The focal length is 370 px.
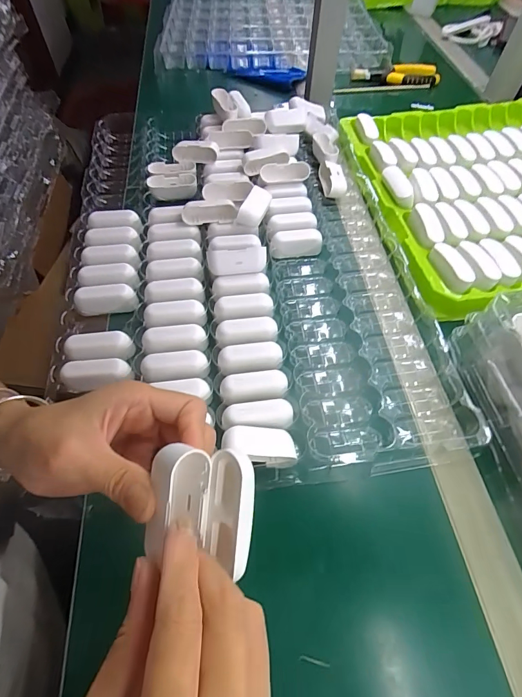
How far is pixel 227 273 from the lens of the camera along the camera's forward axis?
40.0 centimetres

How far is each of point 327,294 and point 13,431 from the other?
0.326 metres

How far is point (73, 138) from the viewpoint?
136.6 cm

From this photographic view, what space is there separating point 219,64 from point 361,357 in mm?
694

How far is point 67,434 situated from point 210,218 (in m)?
0.324

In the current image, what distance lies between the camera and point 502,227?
17.57 inches

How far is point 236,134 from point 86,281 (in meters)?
0.309

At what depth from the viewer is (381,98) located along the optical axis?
70.0cm

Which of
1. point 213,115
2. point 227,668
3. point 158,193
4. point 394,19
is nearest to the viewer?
point 227,668

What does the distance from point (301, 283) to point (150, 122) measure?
0.381 meters

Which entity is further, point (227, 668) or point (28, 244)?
point (28, 244)

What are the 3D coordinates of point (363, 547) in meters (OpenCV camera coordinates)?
(0.084, 0.161, 0.305)

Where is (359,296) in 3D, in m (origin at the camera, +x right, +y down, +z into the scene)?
(0.115, -0.062, 0.422)

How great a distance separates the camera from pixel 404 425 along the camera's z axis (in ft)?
1.141

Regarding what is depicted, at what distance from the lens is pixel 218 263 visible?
0.395m

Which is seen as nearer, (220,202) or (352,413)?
(352,413)

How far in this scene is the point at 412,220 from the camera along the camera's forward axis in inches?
18.16

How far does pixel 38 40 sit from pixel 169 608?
2.859 meters

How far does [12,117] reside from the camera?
85.5 cm

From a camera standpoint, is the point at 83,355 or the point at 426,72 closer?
the point at 83,355

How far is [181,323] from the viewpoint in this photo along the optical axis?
14.71 inches

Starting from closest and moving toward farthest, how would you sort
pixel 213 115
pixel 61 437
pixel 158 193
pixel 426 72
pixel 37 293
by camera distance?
pixel 61 437 < pixel 158 193 < pixel 213 115 < pixel 426 72 < pixel 37 293

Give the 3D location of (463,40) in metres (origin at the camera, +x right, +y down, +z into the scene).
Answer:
(0.437, -0.666, 0.772)
